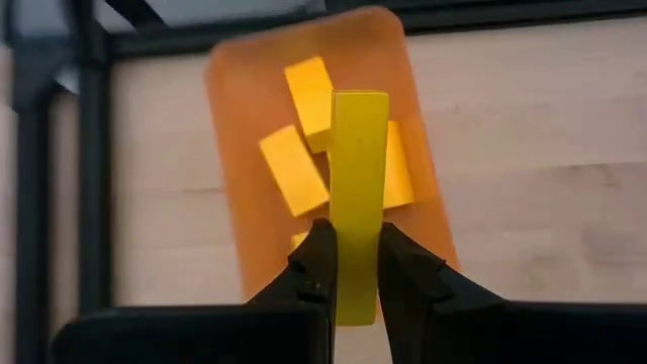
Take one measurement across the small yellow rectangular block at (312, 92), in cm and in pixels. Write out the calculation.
Physical span ≈ 5.9 cm
Edge pixels: (302, 61), (328, 141)
Span in pixels = √((328 − 302)² + (141 − 61)²) = 84 px
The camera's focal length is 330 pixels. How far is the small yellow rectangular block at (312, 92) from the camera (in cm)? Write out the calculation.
Depth = focal length × physical span ÷ span in pixels = 330 × 5.9 ÷ 84 = 23.2 cm
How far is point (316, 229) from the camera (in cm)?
10.1
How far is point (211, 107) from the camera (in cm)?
27.2
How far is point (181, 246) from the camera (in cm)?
26.6
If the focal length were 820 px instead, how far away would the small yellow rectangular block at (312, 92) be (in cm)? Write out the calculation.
Depth = focal length × physical span ÷ span in pixels = 820 × 5.9 ÷ 84 = 57.6 cm
